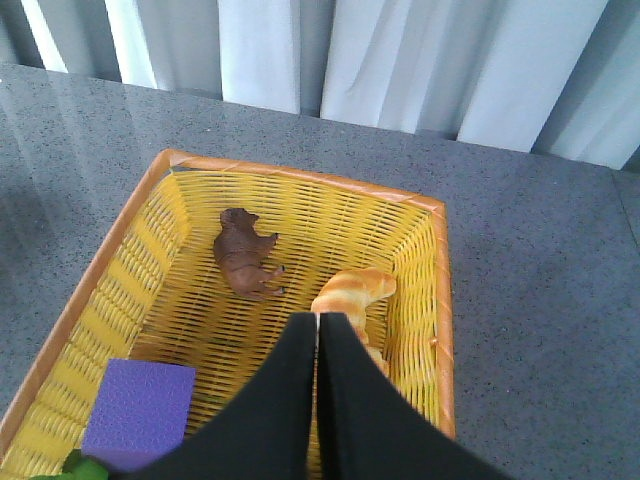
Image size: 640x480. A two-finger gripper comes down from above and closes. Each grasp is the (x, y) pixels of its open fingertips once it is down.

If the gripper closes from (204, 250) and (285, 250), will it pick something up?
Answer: Yes

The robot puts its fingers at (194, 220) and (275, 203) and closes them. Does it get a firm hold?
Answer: No

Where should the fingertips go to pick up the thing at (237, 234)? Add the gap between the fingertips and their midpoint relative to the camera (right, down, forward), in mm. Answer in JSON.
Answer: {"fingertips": [[203, 262], [289, 251]], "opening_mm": 84, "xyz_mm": [-67, 27, 475]}

